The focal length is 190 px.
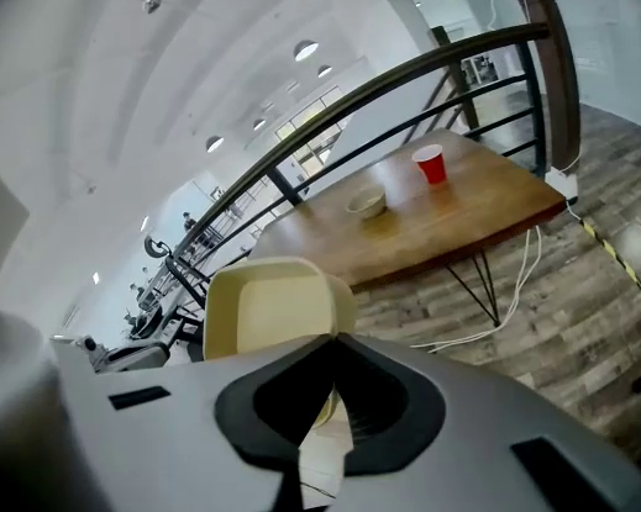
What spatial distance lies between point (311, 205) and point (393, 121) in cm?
179.3

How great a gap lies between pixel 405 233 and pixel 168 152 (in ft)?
20.16

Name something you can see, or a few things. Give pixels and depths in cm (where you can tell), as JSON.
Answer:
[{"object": "red cup", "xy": [429, 164], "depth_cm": 36.0}, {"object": "cream dish", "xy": [266, 306], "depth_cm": 18.7}, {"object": "bowl", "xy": [367, 202]}, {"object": "counter", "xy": [460, 226], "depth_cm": 28.6}]

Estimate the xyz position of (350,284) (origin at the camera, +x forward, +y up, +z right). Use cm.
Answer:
(37.1, -5.7, 5.9)

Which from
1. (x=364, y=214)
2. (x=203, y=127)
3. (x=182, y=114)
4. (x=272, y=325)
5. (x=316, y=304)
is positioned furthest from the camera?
(x=203, y=127)

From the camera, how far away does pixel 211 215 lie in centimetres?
113.6

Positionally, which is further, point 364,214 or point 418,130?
point 418,130

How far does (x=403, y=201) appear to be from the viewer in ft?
1.41

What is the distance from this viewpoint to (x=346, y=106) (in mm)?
638

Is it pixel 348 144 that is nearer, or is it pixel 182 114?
pixel 348 144

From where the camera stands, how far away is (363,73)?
4281 mm

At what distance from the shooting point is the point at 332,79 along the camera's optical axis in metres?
4.54

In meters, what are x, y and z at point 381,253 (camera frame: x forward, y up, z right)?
(0.374, 0.004, 0.125)

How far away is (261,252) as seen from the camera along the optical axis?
2.620 feet

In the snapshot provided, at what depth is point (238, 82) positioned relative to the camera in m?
3.63

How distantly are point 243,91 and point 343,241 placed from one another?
248.61 inches

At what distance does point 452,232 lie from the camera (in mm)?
289

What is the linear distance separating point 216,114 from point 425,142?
6130 millimetres
